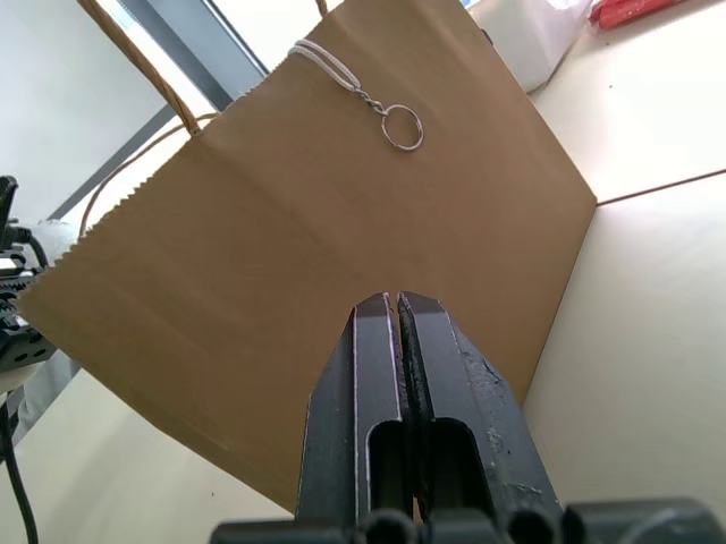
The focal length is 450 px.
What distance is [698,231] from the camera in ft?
0.648

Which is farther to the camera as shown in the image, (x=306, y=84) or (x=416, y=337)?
(x=306, y=84)

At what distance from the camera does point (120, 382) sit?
0.110 meters

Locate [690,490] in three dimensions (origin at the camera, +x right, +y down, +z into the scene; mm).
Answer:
(104, 68, 138)

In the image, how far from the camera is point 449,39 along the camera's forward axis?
195 millimetres

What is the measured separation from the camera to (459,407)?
64 mm

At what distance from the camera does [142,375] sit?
0.113m

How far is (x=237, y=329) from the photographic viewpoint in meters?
0.129

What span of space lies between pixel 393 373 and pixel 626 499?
0.418 ft

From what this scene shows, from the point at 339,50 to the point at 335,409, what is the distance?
0.444ft

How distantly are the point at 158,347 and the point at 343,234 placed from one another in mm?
68

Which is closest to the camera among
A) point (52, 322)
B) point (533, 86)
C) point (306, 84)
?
point (52, 322)

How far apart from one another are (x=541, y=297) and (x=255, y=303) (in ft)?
0.469

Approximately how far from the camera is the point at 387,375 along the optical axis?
0.069 metres

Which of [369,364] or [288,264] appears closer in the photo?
[369,364]

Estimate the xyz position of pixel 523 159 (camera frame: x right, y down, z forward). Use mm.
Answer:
(79, -54, 211)

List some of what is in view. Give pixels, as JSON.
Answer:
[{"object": "key ring", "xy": [399, 127]}]

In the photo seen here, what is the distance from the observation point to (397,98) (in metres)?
0.169
